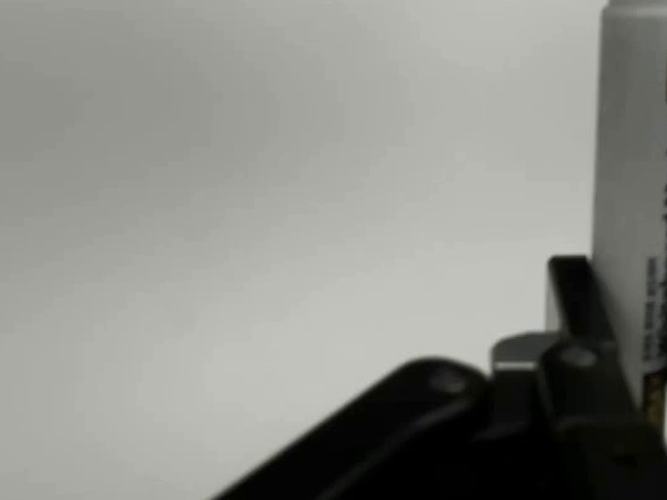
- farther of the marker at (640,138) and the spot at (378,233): spot at (378,233)
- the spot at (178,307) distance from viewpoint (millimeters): 319
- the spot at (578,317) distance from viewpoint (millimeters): 143
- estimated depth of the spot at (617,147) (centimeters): 14.6
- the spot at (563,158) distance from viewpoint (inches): 14.4
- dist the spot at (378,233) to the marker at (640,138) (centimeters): 19.8
